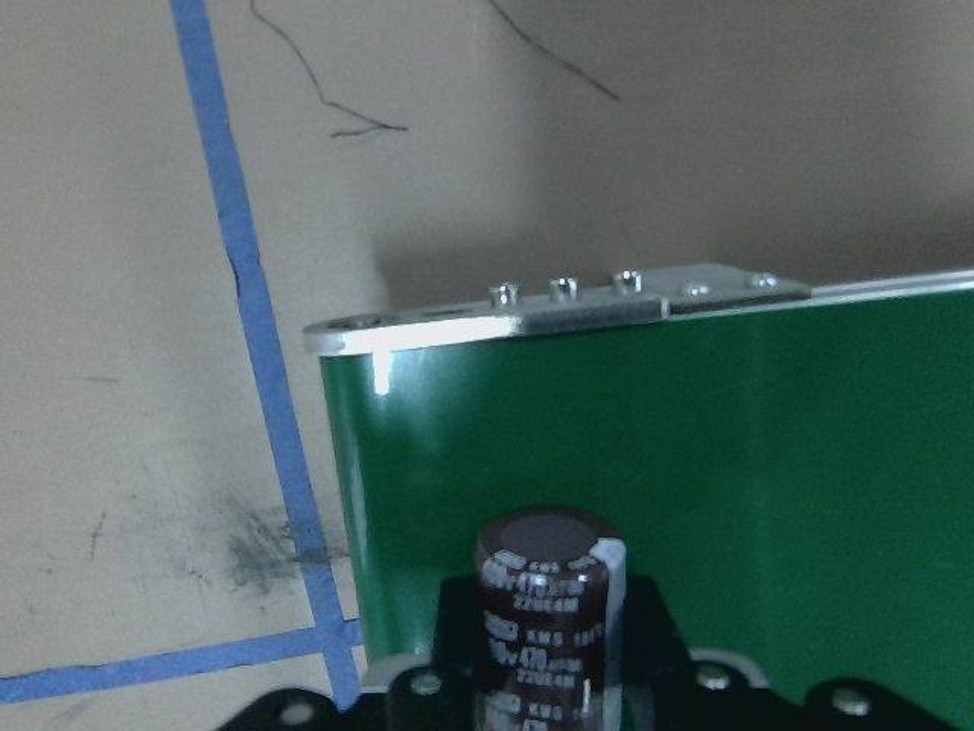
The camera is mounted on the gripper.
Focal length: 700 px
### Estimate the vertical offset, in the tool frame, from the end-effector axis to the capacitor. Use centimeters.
2.2 cm up.

